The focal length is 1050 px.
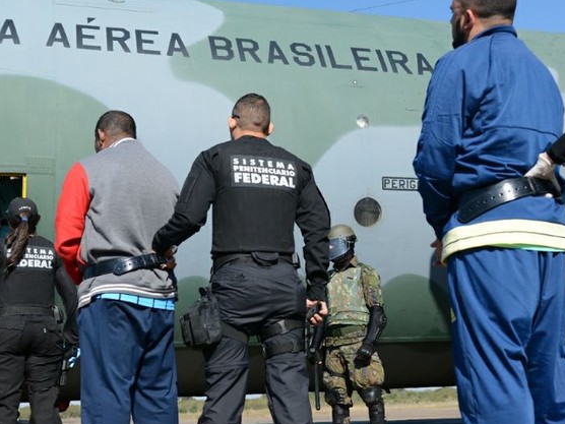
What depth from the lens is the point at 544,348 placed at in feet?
13.7

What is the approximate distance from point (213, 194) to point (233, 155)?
241mm

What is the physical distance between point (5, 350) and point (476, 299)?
3926mm

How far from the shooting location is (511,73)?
4.22 meters

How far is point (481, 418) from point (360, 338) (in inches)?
184

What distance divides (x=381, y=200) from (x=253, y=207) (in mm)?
3792

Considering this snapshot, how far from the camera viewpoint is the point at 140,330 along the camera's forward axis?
225 inches

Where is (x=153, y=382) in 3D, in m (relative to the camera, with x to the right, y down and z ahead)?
(-0.71, 0.95, 5.86)

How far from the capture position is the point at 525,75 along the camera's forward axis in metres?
4.24

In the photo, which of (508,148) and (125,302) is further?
(125,302)

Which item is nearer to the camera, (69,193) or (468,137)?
(468,137)

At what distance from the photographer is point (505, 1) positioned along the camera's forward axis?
14.4ft

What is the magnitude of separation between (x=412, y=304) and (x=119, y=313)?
14.1 ft

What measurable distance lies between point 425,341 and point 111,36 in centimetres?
390

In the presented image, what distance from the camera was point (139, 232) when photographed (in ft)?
19.1

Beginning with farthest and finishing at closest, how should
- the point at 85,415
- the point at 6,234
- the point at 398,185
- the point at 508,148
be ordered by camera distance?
the point at 398,185 > the point at 6,234 > the point at 85,415 > the point at 508,148

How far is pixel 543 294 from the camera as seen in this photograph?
415 centimetres

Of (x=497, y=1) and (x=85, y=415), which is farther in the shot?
(x=85, y=415)

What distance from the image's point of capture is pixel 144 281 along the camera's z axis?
18.8 feet

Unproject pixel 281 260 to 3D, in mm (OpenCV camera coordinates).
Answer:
(-3, 266, 5730)

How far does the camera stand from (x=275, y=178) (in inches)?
227

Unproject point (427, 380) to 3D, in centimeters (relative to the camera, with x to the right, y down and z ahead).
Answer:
(138, 160, 999)

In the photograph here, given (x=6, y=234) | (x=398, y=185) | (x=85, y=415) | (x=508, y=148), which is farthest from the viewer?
(x=398, y=185)
